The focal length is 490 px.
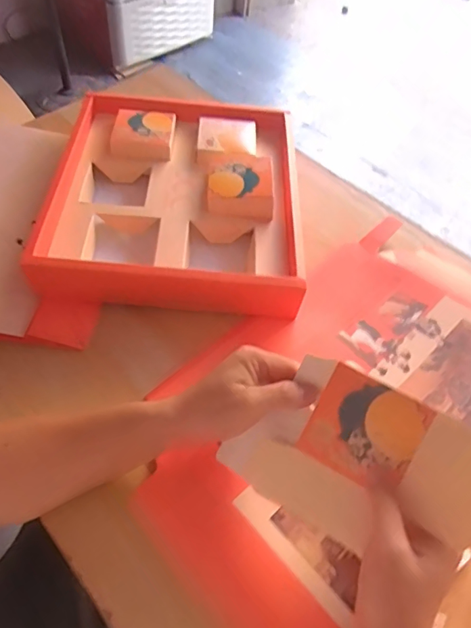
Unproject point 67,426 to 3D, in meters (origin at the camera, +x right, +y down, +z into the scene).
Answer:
(-0.148, 0.099, 0.431)

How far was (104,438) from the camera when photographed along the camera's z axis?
43.0cm

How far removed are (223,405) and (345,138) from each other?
2022mm

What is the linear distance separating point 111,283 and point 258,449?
25.0 cm

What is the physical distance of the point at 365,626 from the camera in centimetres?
37.9

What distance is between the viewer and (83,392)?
1.838 feet

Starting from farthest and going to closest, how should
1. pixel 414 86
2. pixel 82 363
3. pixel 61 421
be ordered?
pixel 414 86
pixel 82 363
pixel 61 421

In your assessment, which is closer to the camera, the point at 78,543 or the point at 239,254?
the point at 78,543

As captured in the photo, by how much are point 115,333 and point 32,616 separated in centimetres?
36.9

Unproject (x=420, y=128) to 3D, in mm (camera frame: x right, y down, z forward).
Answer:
(835, -841, 2221)

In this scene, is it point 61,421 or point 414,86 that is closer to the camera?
point 61,421

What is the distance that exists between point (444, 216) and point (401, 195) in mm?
186

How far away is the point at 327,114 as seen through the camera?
225.0cm

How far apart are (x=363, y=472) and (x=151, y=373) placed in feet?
0.894

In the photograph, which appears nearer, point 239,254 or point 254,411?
point 254,411

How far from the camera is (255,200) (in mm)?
634

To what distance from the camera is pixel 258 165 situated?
67.0 centimetres

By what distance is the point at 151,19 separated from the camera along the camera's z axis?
220.4cm

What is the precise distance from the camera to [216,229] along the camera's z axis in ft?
2.111

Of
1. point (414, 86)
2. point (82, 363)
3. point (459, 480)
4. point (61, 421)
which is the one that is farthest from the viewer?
point (414, 86)

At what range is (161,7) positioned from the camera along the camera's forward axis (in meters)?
2.217

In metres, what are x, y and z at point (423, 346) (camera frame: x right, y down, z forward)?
(0.219, 0.038, 0.584)

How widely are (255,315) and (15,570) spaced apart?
464 mm
